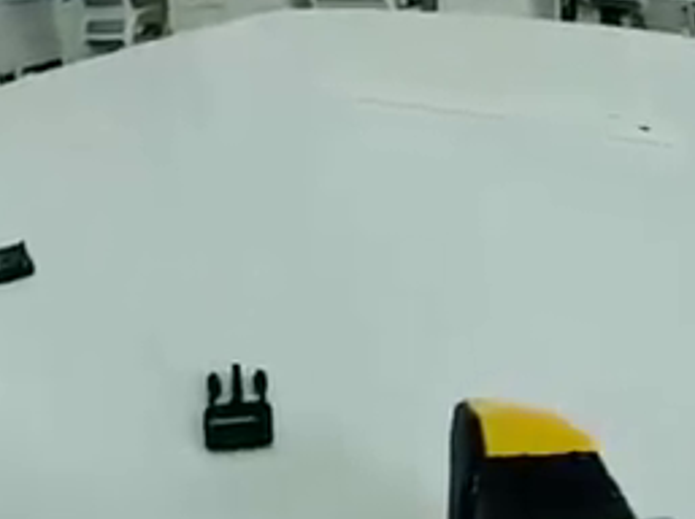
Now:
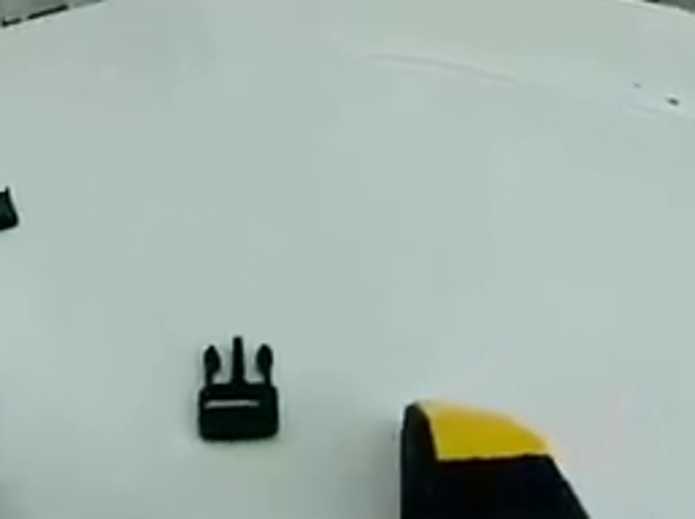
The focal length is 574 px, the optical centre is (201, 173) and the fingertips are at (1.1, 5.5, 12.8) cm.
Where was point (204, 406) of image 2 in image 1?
[208, 425]
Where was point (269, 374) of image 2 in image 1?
[264, 394]
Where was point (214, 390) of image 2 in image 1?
[217, 410]
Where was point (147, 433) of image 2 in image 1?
[154, 452]
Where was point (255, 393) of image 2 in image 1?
[252, 410]
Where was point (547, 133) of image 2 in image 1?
[532, 168]
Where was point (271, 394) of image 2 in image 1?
[266, 410]
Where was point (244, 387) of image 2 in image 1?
[243, 406]
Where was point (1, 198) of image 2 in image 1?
[17, 250]
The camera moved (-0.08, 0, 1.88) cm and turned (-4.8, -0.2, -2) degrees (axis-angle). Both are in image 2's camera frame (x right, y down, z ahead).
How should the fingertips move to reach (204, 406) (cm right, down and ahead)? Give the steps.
Same point in image 1: (208, 425)
Lens distortion: too large to triangulate
Estimated depth: about 13.3 cm
Right of the camera: about 0.1 cm
Down from the camera: about 5.7 cm
Offset = (right, down, depth) - fingertips = (0.1, 5.7, 13.3) - (1.1, 5.5, 12.8) = (-1.0, 0.2, 0.5) cm
Is that point where the fingertips would close? maybe
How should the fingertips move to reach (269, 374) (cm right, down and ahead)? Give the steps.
Same point in image 1: (264, 394)
Lens distortion: too large to triangulate
Estimated depth: about 14.2 cm
Right of the camera: about 1.7 cm
Down from the camera: about 5.2 cm
Offset = (right, down, depth) - fingertips = (1.7, 5.2, 14.2) - (1.1, 5.5, 12.8) = (0.6, -0.3, 1.4) cm
Is that point where the fingertips would close? maybe
